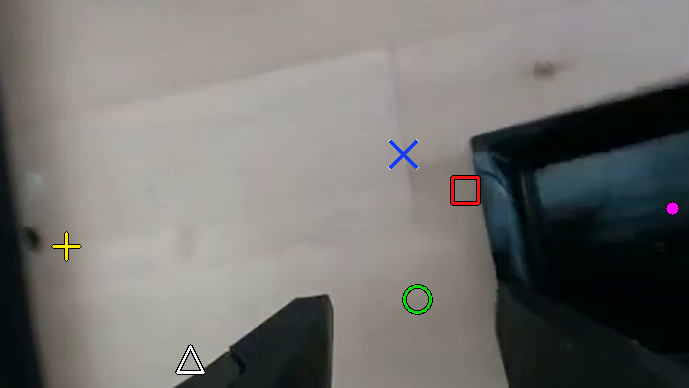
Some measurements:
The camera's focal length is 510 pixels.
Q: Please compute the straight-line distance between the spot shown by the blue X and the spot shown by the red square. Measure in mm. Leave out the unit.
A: 18
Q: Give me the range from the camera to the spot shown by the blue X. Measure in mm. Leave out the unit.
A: 126
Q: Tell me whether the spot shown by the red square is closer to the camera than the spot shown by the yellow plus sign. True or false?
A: true
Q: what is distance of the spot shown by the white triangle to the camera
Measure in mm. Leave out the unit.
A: 141
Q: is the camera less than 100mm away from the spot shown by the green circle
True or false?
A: false
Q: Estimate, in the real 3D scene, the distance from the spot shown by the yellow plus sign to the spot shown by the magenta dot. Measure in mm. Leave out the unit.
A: 161
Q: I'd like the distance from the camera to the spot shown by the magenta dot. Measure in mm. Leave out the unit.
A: 111
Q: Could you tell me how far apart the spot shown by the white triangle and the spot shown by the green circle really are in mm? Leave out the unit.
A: 66
